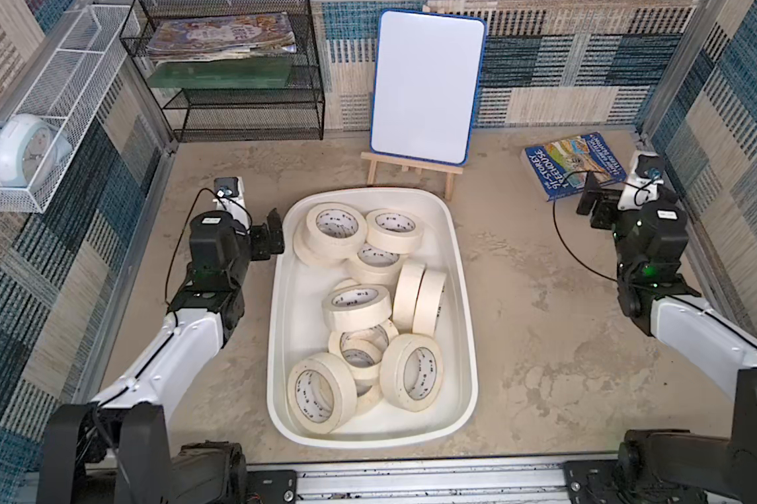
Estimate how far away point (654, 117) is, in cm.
124.1
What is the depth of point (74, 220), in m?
0.911
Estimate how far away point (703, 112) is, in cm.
106.7
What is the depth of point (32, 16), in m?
0.815
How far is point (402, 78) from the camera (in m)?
1.020
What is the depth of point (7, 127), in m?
0.642
